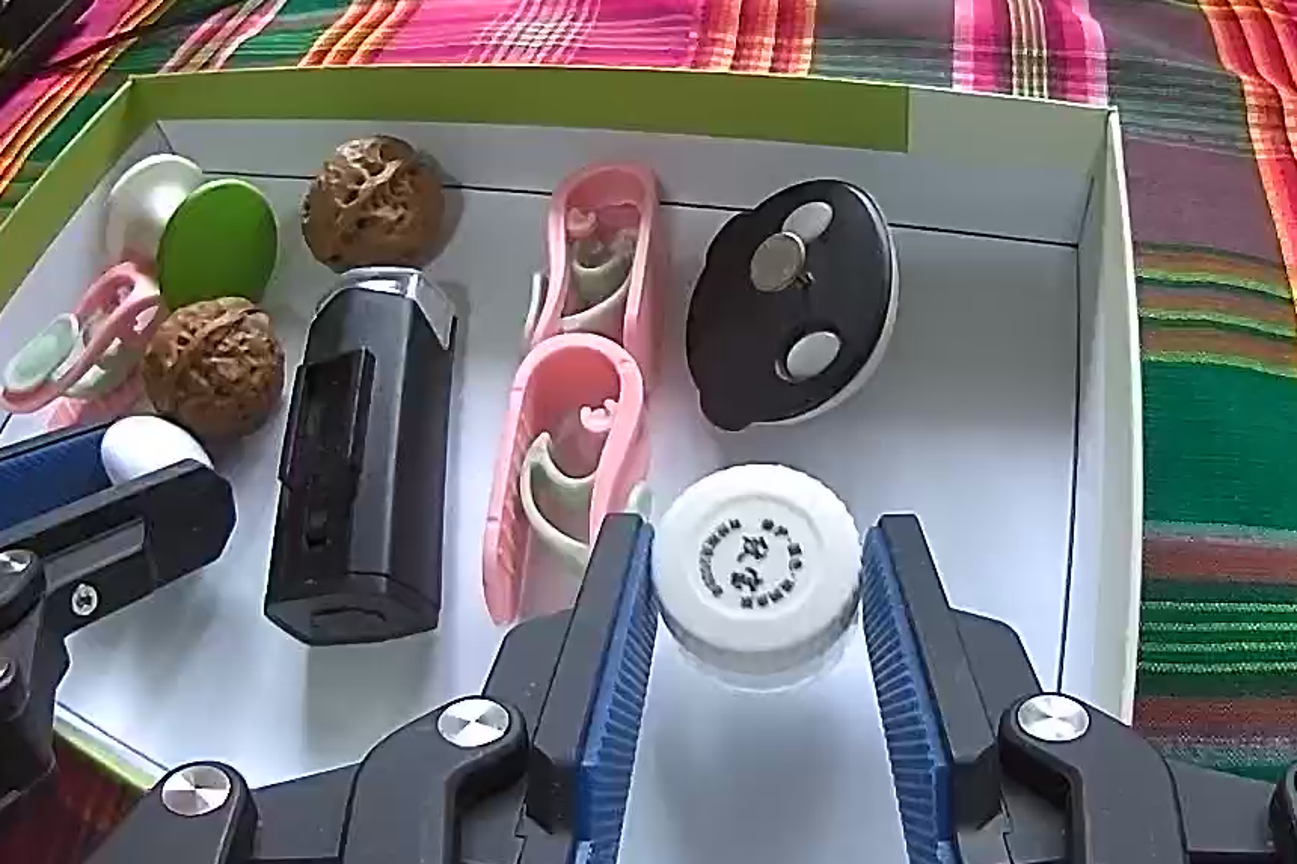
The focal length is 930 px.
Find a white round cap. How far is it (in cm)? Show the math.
Location: (760, 542)
Opposite edges: (756, 465), (756, 685)
Apparent span = 685 - 465 = 220 px
Physical span ≈ 2.8 cm
Depth = focal length · physical span / apparent span = 930 · 2.8 / 220 = 11.8 cm
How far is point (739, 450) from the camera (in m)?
0.158
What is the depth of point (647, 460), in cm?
15.5
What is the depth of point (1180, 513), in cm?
14.2
